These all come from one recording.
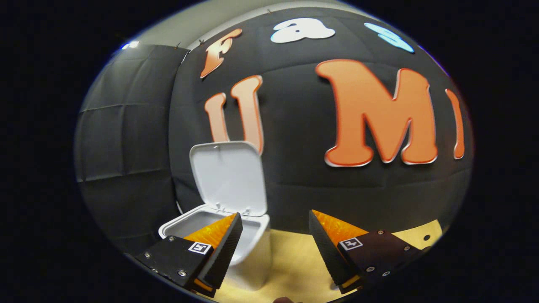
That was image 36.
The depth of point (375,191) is 29 centimetres.
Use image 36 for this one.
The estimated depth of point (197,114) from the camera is 46 centimetres.
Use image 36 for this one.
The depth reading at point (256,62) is 35 centimetres.
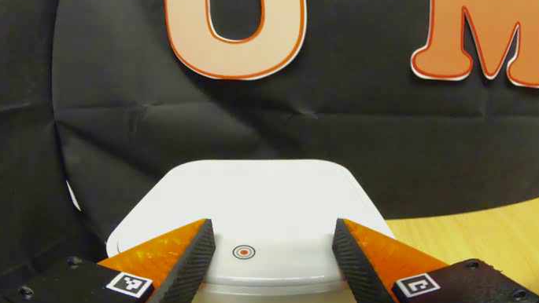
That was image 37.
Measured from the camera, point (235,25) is 36 centimetres away.
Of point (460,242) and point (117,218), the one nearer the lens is point (460,242).
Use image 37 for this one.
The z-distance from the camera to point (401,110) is 37 centimetres.
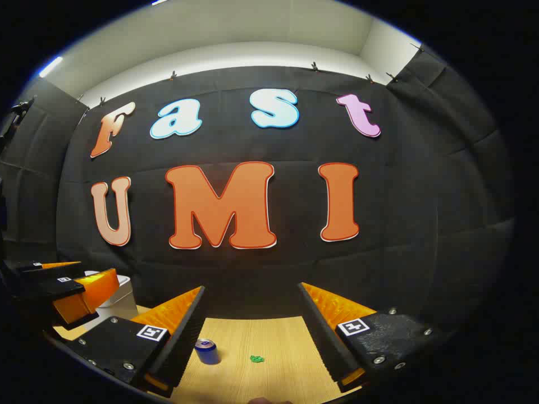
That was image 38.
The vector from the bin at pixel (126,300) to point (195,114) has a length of 79 centimetres.
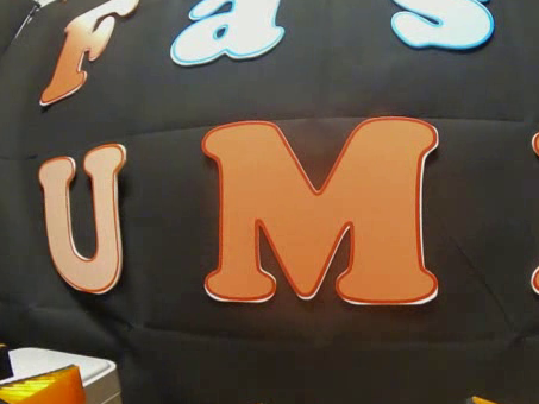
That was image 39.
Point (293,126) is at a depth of 60 centimetres.
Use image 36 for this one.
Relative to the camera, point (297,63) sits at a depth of 30 centimetres.
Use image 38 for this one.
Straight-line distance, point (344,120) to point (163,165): 77 centimetres.
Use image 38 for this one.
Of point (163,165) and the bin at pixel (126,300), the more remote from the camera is point (163,165).
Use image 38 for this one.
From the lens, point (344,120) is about 66 centimetres away.
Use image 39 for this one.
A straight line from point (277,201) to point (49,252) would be 50 centimetres long.
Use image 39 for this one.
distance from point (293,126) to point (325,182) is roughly 12 centimetres
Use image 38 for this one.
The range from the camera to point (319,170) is 61 centimetres.
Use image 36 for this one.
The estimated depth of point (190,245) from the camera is 6 centimetres.
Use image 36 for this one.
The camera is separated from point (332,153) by 33 centimetres.
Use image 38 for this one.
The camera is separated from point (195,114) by 61 centimetres.
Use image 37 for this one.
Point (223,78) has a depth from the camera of 41 centimetres.
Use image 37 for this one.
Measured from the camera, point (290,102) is 41 centimetres away.
